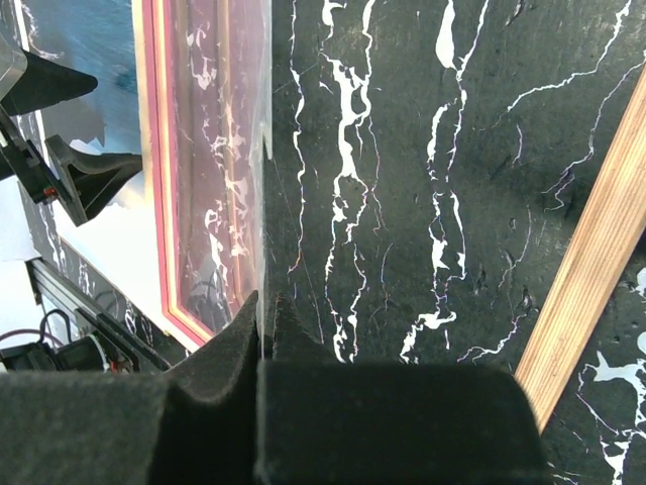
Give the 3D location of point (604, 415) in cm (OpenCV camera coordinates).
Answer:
(12.3, 7.6, 19.8)

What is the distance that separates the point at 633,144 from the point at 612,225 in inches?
1.12

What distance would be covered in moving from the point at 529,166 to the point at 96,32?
38.9 centimetres

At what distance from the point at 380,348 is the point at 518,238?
11.1 cm

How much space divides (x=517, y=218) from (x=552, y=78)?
0.06 meters

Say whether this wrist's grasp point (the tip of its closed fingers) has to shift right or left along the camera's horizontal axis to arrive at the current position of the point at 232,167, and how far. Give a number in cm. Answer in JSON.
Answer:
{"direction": "left", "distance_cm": 4.8}

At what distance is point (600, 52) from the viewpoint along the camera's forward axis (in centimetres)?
16.4

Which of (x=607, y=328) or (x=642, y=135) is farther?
(x=607, y=328)

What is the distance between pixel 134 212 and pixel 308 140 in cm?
25.2

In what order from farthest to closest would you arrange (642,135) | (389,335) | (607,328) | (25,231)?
(25,231) → (389,335) → (607,328) → (642,135)

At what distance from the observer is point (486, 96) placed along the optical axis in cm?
19.3

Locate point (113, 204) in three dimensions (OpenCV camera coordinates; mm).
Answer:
(-231, -42, 465)

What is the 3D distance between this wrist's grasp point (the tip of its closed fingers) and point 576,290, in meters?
0.12

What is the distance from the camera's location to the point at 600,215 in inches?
6.57

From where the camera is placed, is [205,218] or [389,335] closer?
[389,335]

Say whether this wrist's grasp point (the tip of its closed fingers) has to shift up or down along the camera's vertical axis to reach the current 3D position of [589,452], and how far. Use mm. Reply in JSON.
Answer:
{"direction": "down", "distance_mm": 77}

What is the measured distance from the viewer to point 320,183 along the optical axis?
267 mm

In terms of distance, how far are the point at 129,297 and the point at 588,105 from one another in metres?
0.48

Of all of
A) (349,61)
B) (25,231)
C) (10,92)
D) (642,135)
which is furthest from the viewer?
(25,231)

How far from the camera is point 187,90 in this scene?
32.7cm

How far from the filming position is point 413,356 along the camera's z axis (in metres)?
0.26

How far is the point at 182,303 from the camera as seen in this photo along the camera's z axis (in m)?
0.43

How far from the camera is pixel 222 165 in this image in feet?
1.07

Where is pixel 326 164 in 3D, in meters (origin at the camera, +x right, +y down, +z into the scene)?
(0.001, -0.046, 0.260)

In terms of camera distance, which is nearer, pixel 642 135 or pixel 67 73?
pixel 642 135

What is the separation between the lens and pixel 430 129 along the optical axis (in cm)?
21.3

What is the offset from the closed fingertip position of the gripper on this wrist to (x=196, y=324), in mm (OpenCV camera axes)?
(-104, 60, 264)
